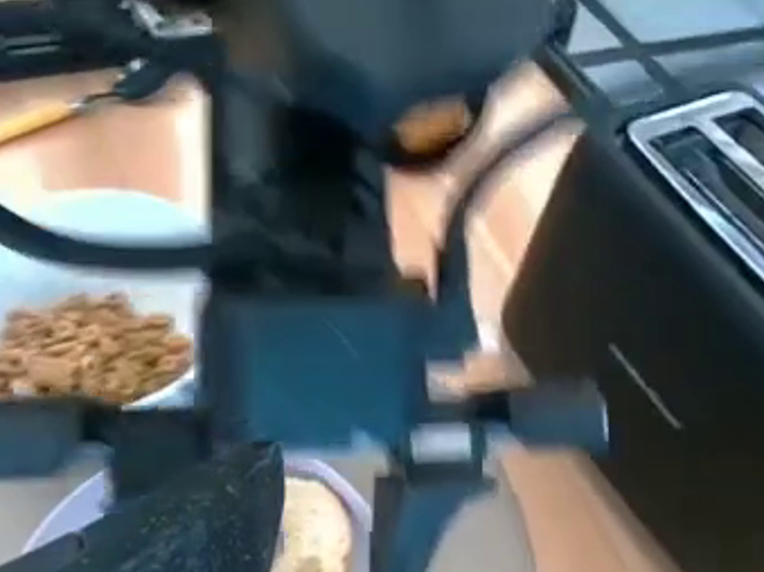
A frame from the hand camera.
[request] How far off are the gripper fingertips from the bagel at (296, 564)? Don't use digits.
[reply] twenty-nine centimetres
